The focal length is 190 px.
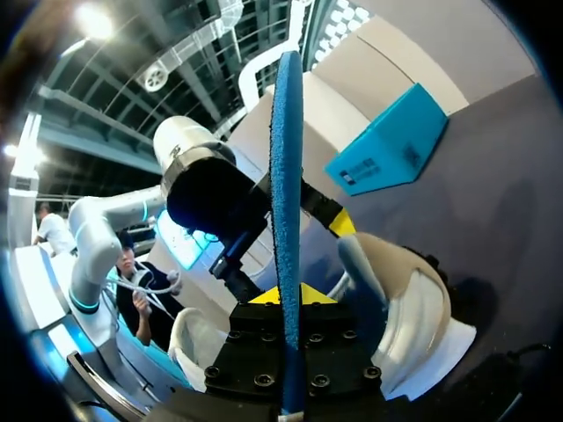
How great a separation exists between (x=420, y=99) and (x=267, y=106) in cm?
162.6

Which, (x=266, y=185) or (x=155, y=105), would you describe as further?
(x=155, y=105)

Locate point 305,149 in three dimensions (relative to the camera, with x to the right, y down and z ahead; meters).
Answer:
(0.115, -0.637, 1.693)

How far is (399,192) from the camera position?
35.1 cm

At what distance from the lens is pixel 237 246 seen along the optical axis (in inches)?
6.96

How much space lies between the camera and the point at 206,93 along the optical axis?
164.47 inches

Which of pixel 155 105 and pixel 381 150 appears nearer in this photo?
pixel 381 150

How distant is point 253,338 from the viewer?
0.066 meters

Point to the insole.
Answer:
[286, 168]

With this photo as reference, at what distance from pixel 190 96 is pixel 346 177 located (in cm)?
576.9

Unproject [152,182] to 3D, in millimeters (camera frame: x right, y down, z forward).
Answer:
(-4689, -1130, 4780)

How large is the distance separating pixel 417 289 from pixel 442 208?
0.639ft

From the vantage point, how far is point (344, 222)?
0.140 meters

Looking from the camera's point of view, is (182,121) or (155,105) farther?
(155,105)

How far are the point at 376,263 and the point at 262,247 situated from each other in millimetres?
1990

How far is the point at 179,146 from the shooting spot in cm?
19.6

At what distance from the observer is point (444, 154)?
27.3cm

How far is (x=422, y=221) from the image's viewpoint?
22.3 cm
